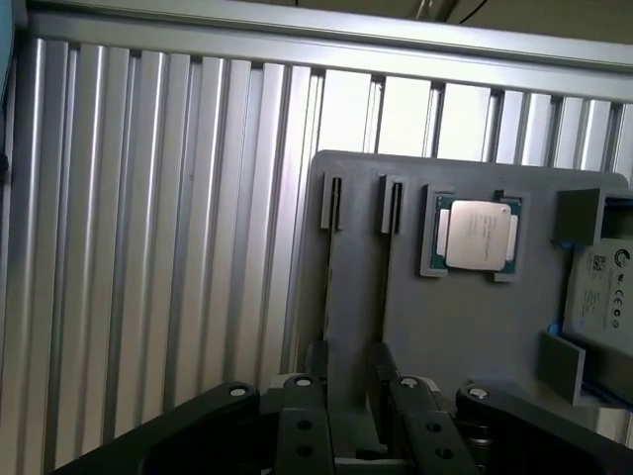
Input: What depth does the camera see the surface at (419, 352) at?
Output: 10.1 inches
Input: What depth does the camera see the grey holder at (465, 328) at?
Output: 10.1 inches
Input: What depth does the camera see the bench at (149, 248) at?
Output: 10.3 inches
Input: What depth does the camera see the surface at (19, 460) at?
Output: 10.6 inches
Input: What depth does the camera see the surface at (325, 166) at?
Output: 9.9 inches
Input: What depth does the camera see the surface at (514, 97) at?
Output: 10.0 inches
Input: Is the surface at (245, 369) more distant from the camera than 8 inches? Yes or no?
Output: yes
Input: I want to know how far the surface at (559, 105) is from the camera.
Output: 10.1 inches
